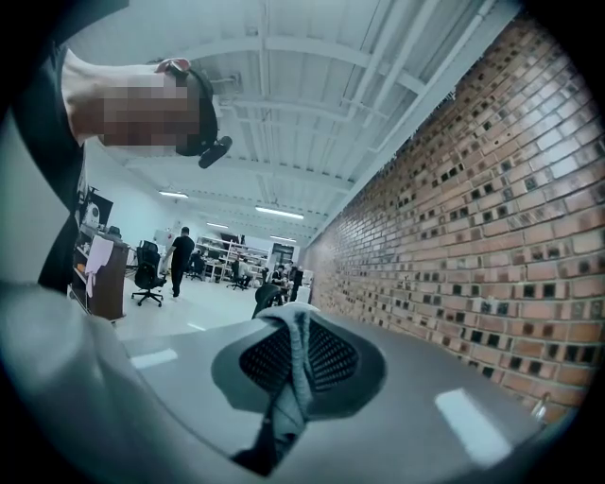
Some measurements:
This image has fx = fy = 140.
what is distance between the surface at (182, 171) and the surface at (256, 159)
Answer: about 229 centimeters
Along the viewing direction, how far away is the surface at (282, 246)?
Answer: about 478 centimeters
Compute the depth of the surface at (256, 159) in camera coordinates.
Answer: about 225 centimeters
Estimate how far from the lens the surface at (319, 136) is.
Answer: about 162 centimeters
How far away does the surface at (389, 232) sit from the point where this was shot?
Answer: about 108 centimeters
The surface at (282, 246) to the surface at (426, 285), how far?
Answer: about 439 centimeters
